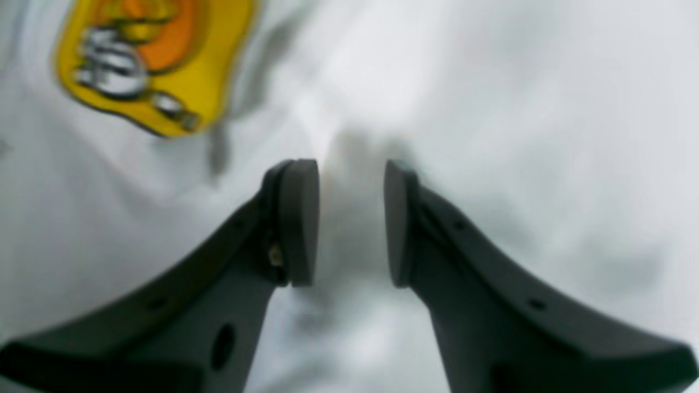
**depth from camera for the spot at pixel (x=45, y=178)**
18.8 centimetres

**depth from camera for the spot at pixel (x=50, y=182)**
18.8 centimetres

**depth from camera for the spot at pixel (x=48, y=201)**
18.7 centimetres

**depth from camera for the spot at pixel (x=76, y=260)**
18.6 centimetres

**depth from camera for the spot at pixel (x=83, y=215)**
18.6 centimetres

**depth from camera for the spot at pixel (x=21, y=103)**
19.1 centimetres

